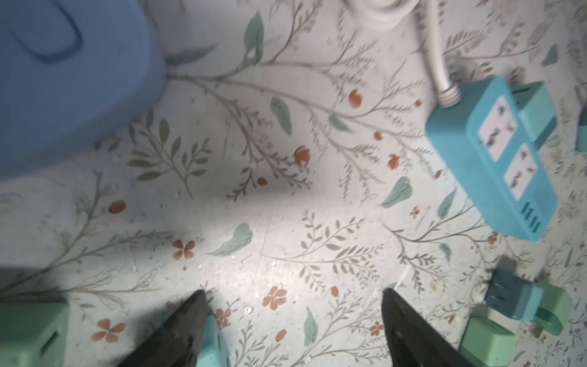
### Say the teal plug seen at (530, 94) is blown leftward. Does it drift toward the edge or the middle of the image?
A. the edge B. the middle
B

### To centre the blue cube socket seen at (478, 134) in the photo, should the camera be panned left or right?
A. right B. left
A

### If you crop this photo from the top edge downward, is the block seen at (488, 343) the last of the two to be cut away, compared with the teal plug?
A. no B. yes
B

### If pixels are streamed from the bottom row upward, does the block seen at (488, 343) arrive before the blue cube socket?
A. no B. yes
B

